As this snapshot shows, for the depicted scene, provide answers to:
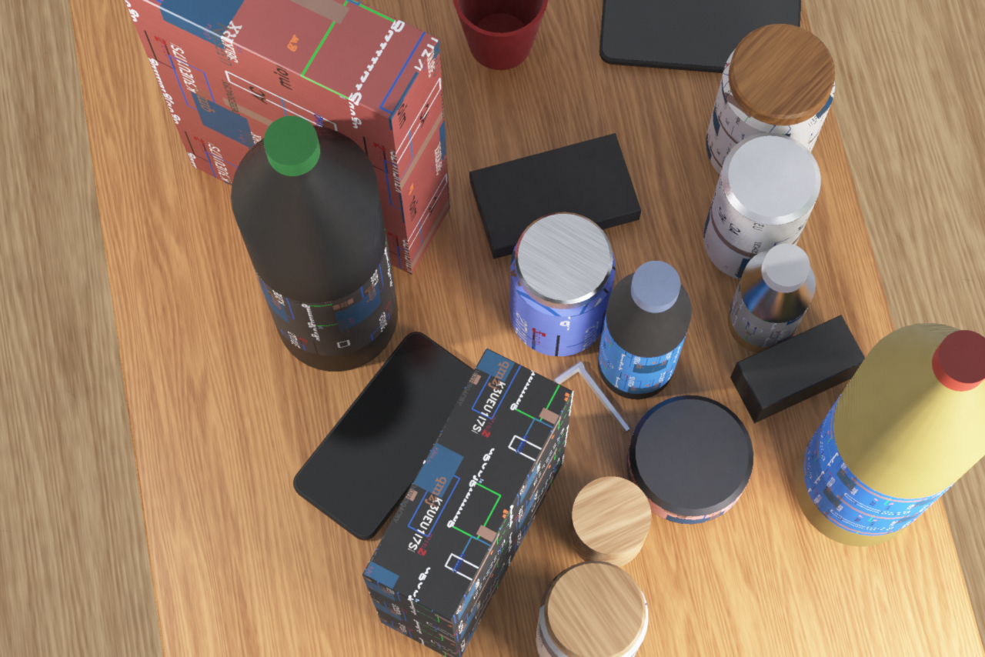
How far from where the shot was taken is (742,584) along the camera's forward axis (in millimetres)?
1259

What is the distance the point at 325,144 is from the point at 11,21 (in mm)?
1509

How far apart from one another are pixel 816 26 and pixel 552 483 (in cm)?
131.3

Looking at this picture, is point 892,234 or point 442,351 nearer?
point 442,351

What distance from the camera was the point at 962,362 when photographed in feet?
3.223

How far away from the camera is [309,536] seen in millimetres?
1270

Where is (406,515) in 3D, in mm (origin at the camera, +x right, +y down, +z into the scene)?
(-50, 110, 1081)

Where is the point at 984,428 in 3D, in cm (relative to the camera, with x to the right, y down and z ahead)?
(27.6, 5.6, 103.2)

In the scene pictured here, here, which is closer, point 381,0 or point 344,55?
point 344,55

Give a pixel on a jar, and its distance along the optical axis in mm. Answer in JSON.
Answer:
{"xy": [772, 90], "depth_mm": 1228}

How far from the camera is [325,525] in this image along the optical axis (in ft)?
4.173

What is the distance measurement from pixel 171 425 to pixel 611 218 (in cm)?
34.6

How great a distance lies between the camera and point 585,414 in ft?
4.251

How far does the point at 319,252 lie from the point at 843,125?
56.57 inches

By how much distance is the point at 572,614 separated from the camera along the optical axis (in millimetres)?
1125

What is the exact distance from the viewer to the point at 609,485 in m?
1.225

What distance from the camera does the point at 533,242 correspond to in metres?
1.209

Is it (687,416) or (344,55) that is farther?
(687,416)
